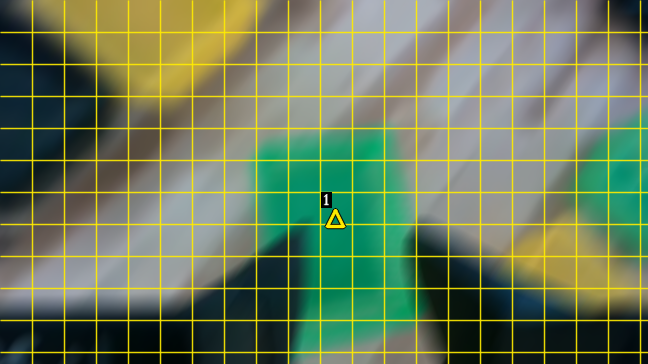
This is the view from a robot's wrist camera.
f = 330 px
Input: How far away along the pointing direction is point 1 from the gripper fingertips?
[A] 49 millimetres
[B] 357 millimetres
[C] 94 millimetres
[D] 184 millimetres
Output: D
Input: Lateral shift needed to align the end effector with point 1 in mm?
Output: left 3 millimetres
